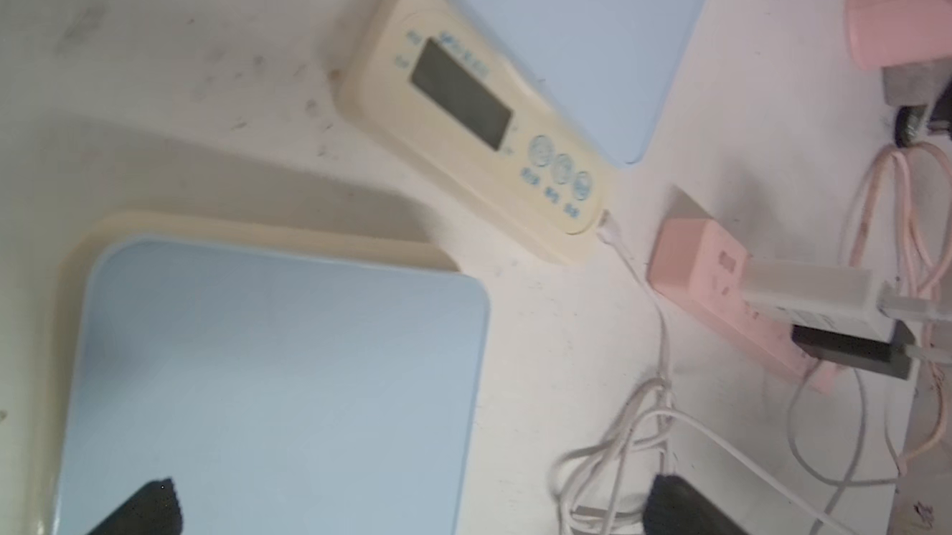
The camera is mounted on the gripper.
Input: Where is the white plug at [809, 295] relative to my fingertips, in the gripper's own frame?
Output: Right: 0.21 meters, then down: 0.06 meters, then forward: 0.15 meters
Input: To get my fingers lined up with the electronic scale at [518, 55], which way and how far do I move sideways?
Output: Right: 0.04 meters
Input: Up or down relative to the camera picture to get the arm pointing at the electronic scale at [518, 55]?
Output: Up
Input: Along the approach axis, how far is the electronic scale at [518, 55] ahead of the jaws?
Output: 0.13 meters
